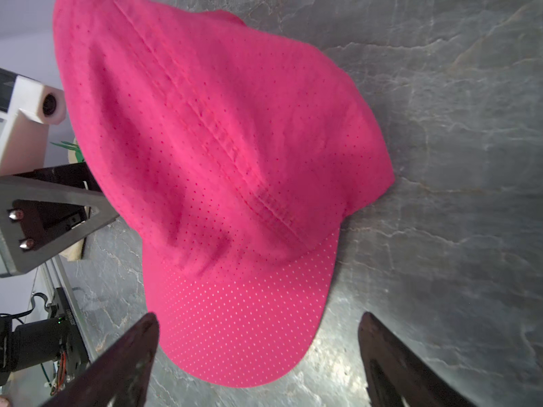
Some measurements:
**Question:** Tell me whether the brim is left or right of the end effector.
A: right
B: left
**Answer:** B

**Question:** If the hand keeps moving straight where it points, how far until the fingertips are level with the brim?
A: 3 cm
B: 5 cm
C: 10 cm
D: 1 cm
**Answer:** B

